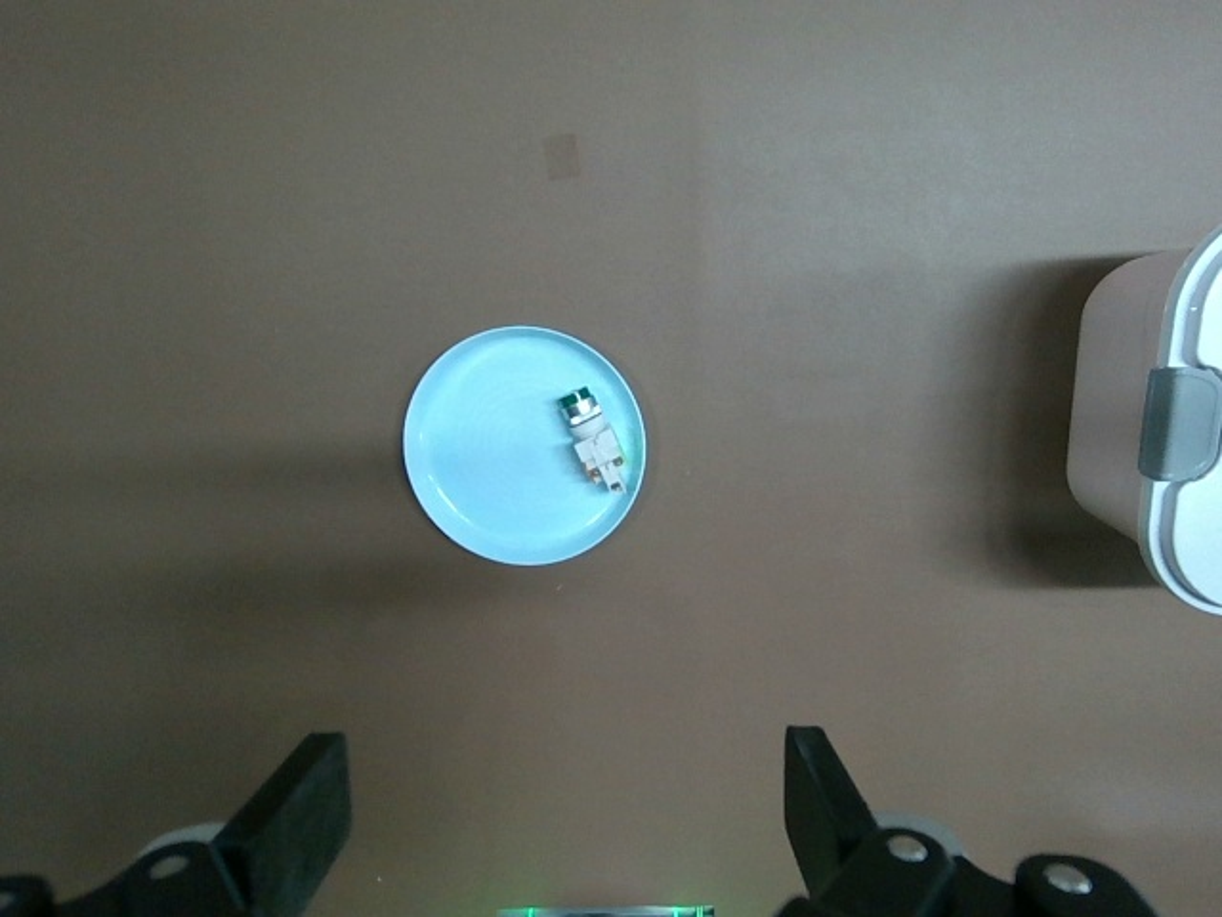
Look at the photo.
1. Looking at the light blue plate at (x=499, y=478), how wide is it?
Just about 18.4 cm.
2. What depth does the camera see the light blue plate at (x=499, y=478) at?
58.0 cm, roughly.
